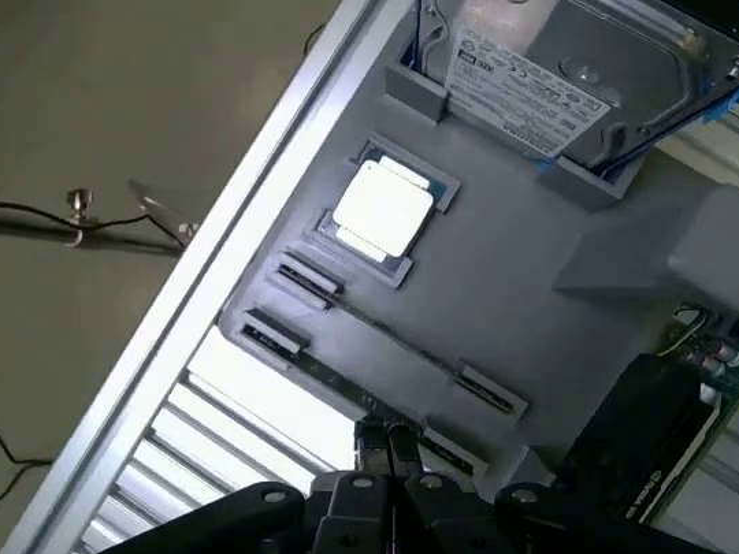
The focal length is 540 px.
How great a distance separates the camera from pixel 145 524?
300 mm

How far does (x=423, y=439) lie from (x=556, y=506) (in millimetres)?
174

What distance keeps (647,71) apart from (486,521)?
0.459 ft

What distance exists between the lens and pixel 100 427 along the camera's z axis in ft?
0.988

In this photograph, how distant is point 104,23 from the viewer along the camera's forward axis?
1199 mm

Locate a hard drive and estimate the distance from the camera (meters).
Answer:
[578,51], 0.173 meters

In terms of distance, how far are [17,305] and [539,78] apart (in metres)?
1.292

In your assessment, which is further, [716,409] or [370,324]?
[370,324]

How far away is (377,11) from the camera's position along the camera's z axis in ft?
1.018

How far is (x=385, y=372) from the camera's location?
0.289 m

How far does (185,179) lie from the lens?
3.824 feet

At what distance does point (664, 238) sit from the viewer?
0.164 meters

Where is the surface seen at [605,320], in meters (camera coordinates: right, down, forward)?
(0.121, 0.023, 0.282)

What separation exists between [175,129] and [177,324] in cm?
98.8

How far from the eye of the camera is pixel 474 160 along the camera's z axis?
291 mm

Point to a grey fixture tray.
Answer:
(507, 297)

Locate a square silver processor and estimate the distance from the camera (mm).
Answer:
(381, 212), 278 mm

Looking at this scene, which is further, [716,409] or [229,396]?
[229,396]

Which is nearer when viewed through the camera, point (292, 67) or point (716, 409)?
point (716, 409)

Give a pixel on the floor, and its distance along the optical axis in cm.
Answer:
[43, 134], 119.3 cm

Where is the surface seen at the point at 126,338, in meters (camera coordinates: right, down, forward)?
(-0.530, 0.135, 1.144)

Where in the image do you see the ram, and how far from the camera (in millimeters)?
[393, 338], 273 millimeters
